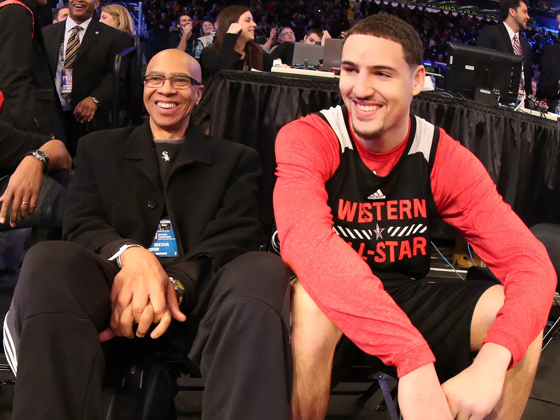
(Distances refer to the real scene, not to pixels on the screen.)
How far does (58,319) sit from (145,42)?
4357 millimetres

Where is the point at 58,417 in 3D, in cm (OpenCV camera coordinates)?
(-45, 42, 109)

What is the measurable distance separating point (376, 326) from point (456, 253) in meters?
2.39

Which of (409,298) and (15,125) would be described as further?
(15,125)

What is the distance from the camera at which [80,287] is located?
1212 millimetres

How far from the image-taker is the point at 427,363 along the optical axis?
1113 millimetres

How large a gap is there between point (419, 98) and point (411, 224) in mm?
1628

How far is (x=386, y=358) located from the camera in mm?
1154

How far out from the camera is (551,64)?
18.3 ft

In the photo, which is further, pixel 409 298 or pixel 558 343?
pixel 558 343

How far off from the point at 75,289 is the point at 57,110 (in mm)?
2130

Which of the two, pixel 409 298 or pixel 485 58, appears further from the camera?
pixel 485 58

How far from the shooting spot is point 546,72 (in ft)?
18.5

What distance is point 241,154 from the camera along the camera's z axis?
1776 millimetres

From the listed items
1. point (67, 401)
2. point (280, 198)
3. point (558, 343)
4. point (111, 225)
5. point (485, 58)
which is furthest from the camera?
point (485, 58)

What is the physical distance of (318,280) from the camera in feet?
4.00

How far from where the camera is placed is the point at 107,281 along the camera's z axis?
1333 millimetres

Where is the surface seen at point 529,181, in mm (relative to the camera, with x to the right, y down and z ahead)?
(1476, -170, 3209)

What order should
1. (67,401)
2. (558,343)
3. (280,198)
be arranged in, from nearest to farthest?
(67,401) → (280,198) → (558,343)

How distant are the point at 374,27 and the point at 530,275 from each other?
2.49 ft

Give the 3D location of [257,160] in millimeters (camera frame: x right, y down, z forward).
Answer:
(-76, -164, 1803)

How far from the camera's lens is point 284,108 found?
2.95m

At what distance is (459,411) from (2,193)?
1.43m
